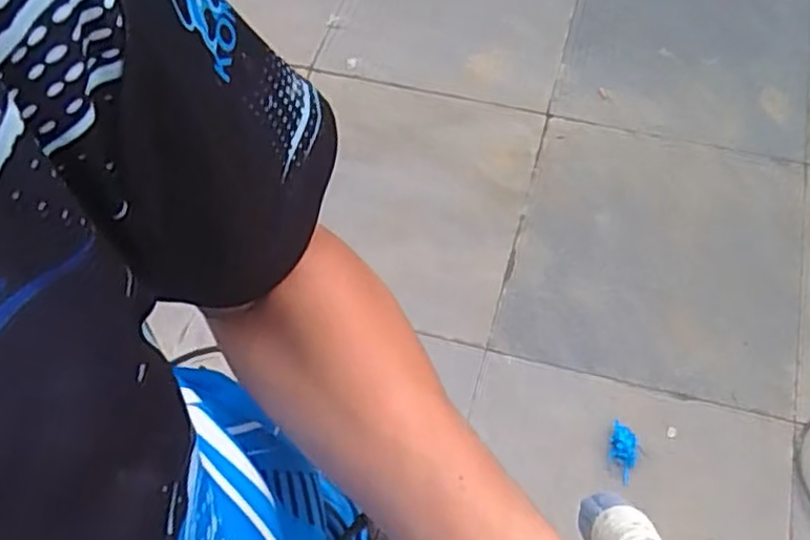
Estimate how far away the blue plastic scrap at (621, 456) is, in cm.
128.2
